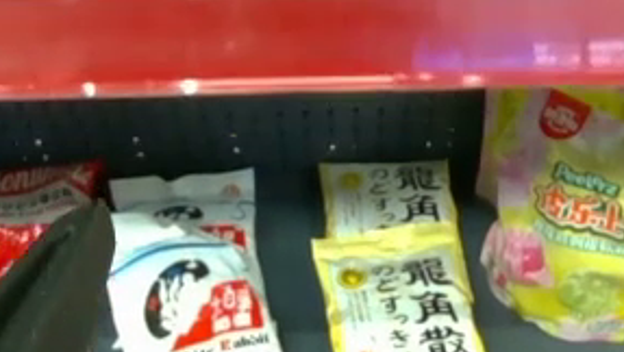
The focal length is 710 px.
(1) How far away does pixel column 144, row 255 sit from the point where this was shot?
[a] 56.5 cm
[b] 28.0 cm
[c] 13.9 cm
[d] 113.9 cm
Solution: a
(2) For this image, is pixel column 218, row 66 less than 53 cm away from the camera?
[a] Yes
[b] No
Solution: a
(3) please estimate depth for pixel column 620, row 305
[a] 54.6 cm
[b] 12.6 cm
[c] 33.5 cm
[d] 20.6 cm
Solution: a
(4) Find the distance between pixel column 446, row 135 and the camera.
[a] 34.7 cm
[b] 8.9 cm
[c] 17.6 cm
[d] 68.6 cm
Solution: d
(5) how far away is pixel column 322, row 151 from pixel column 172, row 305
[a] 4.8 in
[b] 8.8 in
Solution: b
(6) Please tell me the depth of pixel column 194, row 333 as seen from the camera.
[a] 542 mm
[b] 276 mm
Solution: a
